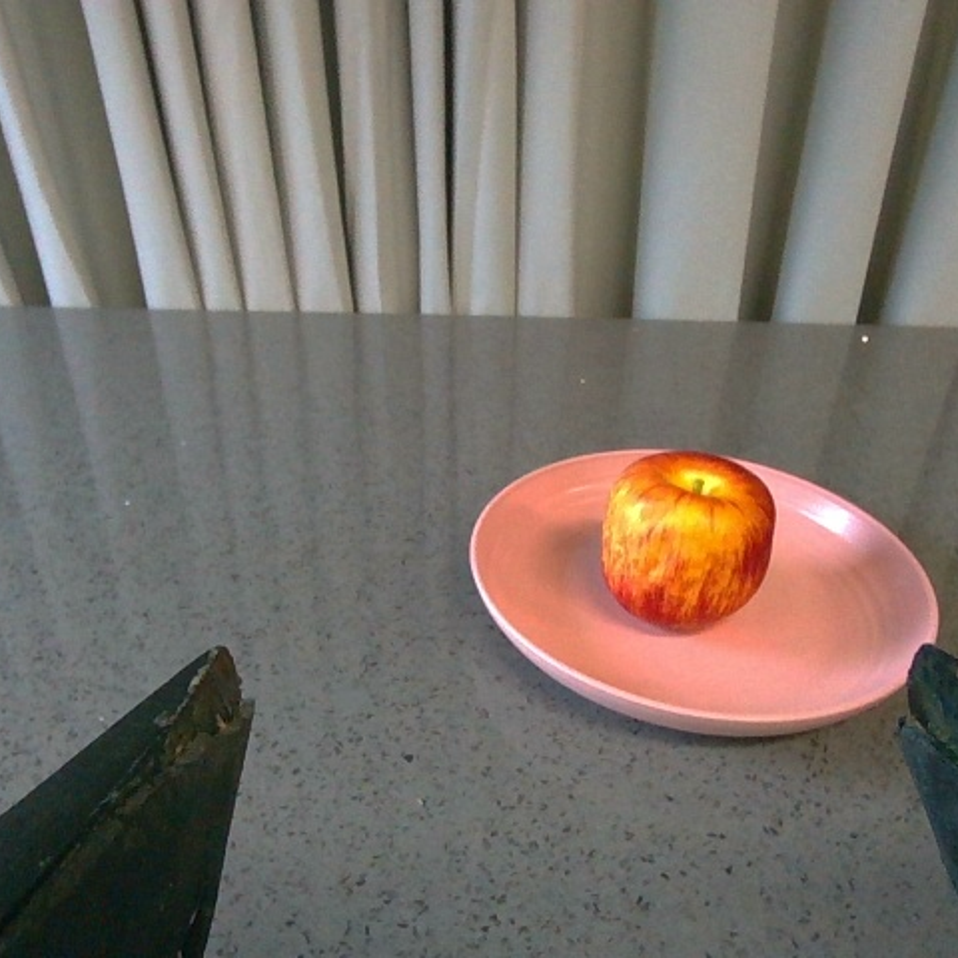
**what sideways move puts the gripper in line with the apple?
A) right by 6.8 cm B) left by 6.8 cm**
A)

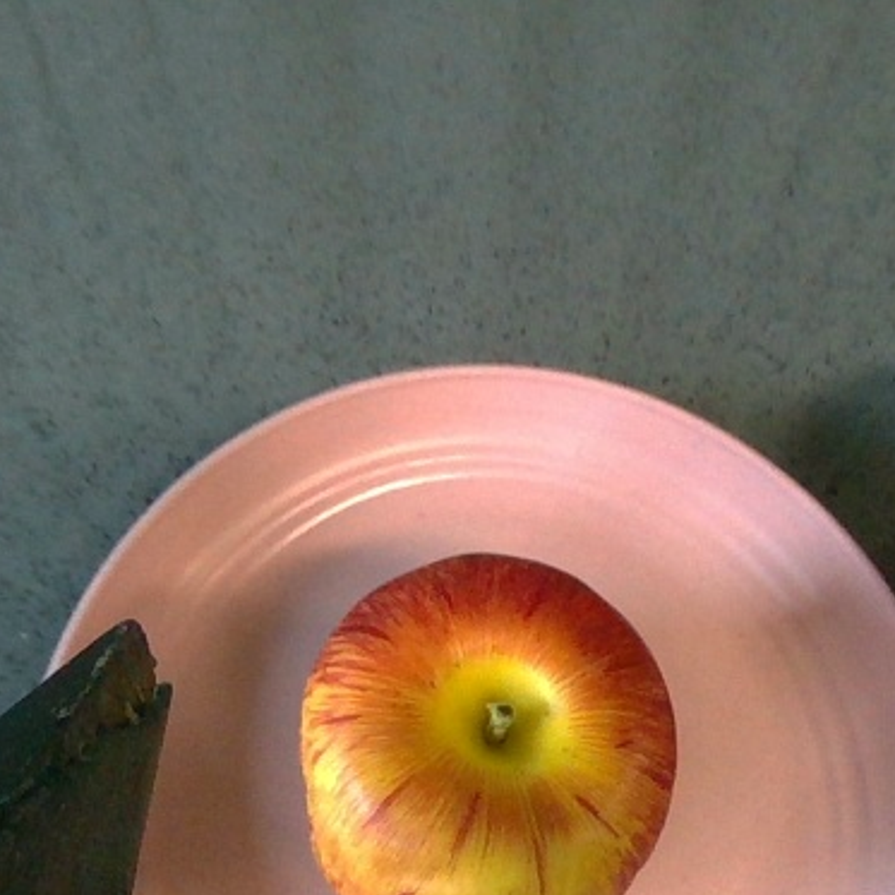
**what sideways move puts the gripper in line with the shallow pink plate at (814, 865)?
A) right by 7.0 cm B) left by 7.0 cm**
A)

